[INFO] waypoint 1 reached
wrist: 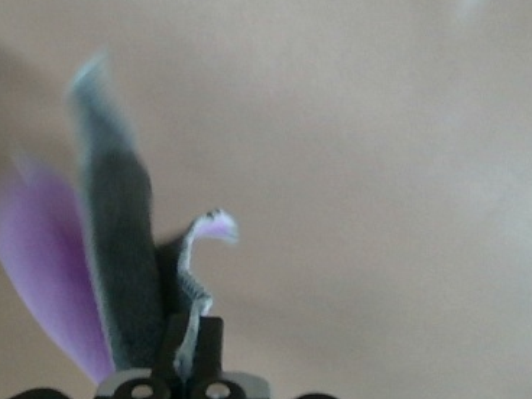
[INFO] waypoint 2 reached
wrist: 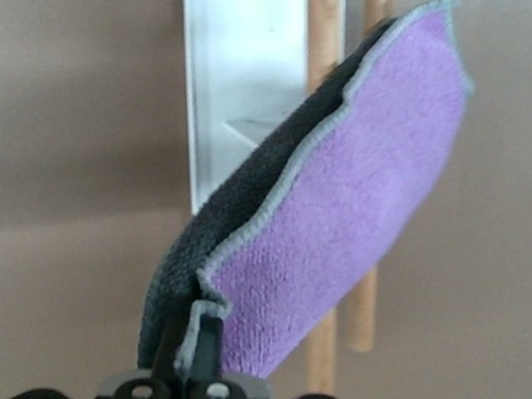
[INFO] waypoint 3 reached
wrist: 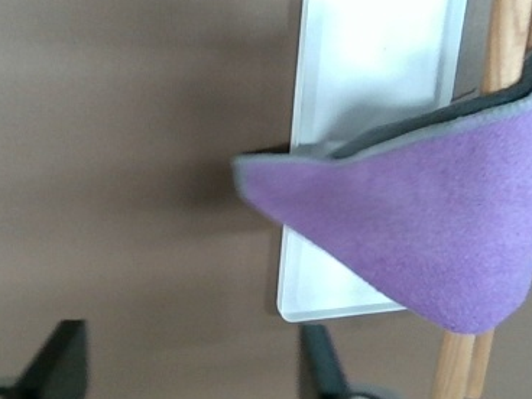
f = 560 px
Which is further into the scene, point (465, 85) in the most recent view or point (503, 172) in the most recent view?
Point (465, 85) in the most recent view is deeper.
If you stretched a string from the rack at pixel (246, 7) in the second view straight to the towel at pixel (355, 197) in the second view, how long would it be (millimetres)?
The distance is about 188mm.
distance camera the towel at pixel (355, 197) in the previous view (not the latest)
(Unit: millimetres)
Approximately 214mm.
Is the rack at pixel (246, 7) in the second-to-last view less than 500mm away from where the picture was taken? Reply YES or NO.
YES.
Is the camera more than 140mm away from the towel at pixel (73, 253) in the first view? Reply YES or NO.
YES.
